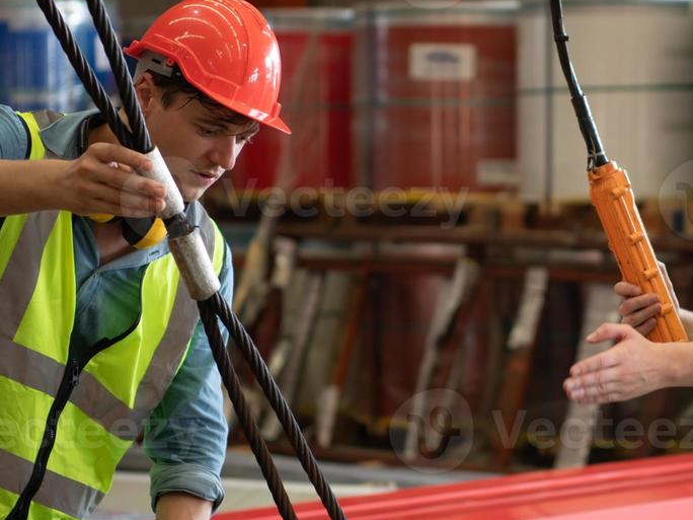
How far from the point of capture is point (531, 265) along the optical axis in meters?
8.26

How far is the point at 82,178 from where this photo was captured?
1801mm

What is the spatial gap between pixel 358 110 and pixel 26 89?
1.70 metres

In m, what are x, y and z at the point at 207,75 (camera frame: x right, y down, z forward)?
(-0.18, -0.24, 2.16)

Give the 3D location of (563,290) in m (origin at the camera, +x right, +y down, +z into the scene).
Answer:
(1.08, 0.15, 8.16)

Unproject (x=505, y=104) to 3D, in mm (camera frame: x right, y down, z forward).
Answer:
(794, -778, 8246)

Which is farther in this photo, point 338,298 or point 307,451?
point 338,298

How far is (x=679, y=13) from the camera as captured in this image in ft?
25.0

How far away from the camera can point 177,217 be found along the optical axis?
1.86 m

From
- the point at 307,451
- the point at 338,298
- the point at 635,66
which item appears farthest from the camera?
the point at 338,298

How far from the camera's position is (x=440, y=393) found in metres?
8.29

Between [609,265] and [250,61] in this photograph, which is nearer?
[250,61]

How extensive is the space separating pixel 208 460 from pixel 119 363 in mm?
218

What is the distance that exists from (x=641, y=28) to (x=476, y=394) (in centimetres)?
204

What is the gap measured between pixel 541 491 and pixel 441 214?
12.9 feet

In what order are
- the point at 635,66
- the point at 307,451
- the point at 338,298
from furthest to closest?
the point at 338,298, the point at 635,66, the point at 307,451

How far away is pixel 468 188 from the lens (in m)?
8.33

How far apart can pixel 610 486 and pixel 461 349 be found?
3668 mm

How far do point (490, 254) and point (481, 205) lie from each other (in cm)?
40

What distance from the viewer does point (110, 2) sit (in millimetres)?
12563

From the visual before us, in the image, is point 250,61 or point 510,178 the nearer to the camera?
point 250,61

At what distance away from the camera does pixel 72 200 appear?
6.00 feet

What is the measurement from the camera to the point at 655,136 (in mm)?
7593
